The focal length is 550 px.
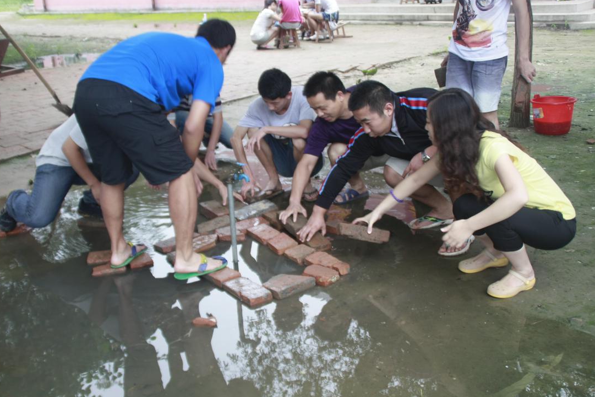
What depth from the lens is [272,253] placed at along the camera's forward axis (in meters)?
3.67

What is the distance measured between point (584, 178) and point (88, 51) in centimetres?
1237

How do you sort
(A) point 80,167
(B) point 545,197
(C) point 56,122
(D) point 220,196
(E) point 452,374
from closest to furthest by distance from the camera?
(E) point 452,374, (B) point 545,197, (A) point 80,167, (D) point 220,196, (C) point 56,122

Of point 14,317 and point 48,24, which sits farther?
point 48,24

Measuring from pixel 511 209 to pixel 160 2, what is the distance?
82.8 ft

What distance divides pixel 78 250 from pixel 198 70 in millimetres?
1557

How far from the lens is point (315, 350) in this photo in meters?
2.64

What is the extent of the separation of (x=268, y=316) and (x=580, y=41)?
36.9 ft

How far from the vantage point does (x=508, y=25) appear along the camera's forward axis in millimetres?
14157

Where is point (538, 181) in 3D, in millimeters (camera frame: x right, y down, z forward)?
(1276, -89, 2913)

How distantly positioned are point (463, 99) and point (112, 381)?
2169mm

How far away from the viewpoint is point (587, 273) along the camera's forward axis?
10.1 ft

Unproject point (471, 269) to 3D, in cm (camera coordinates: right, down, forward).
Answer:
(102, 42, 321)

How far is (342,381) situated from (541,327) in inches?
41.1

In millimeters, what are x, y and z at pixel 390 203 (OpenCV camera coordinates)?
(559, 31, 3306)

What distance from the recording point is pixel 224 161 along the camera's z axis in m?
5.47

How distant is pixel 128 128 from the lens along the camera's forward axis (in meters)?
2.93

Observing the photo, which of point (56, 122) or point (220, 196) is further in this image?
point (56, 122)

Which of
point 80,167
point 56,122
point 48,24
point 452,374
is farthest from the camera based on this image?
point 48,24

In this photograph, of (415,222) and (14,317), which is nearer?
(14,317)

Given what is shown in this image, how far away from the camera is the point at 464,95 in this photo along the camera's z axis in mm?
2844

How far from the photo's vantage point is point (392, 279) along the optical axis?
10.5 feet

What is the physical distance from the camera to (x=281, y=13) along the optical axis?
13225 millimetres
